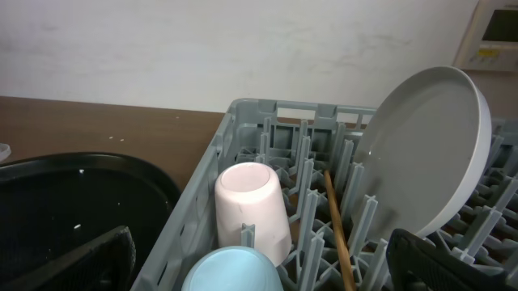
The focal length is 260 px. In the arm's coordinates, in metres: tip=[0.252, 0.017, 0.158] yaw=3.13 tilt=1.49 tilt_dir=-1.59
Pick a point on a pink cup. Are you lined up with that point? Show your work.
Pink cup: at (251, 202)
Going straight down, the gripper lands: below the picture
Error right in the picture ~ -0.003 m
Error up in the picture ~ 0.098 m
Picture right, in the arm's axes = (cos(yaw), sin(yaw)) = (cos(3.13), sin(3.13)) = (-1.000, 0.012)
Picture up, in the arm's axes = (-sin(yaw), cos(yaw)) = (-0.012, -1.000)
Move = error right * picture right + error up * picture up = -0.003 * (-1.000, 0.012) + 0.098 * (-0.012, -1.000) = (0.002, -0.098) m
New position = tip + move = (0.252, 0.017) + (0.002, -0.098) = (0.254, -0.081) m
Distance to move = sqrt(0.002**2 + (-0.098)**2) = 0.098 m
Lined up (within 0.02 m)? 0.098 >= 0.02, so no
